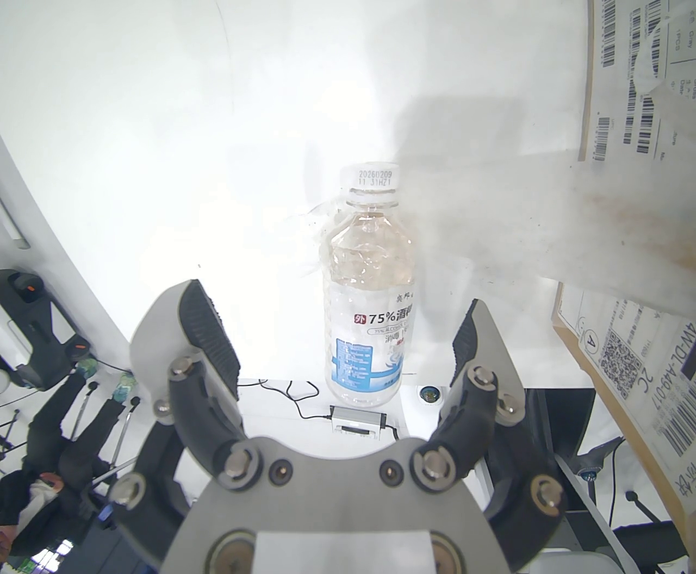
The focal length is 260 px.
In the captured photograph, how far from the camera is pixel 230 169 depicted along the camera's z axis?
0.634 ft

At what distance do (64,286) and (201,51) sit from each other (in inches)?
71.96

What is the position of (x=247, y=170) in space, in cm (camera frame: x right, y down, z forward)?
(-6.7, -8.9, 19.1)

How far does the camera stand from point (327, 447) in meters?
1.45

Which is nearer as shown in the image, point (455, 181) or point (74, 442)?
point (455, 181)

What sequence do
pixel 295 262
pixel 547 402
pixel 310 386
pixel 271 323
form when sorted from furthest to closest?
pixel 310 386
pixel 547 402
pixel 271 323
pixel 295 262

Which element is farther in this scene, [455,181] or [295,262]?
[295,262]

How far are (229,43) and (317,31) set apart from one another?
57mm

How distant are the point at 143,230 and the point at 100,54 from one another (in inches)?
5.44

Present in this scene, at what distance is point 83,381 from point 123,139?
85.23 inches

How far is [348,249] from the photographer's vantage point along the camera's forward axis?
0.16 metres

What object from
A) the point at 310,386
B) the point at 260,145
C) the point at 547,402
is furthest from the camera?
the point at 310,386

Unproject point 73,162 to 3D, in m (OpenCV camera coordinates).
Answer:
(-0.241, -0.116, 0.217)

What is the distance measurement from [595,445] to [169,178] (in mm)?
1096

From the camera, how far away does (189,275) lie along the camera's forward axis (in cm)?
25.8

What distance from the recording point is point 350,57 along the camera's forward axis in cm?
14.5

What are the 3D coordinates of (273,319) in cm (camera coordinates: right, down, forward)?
(-6.5, 3.1, 26.5)

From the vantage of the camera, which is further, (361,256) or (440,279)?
(440,279)

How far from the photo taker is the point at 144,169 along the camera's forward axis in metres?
0.21

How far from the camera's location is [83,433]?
1372 millimetres

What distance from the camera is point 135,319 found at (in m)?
0.32

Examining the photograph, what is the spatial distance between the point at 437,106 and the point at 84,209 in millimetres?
328

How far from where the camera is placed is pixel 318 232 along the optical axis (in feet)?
0.67
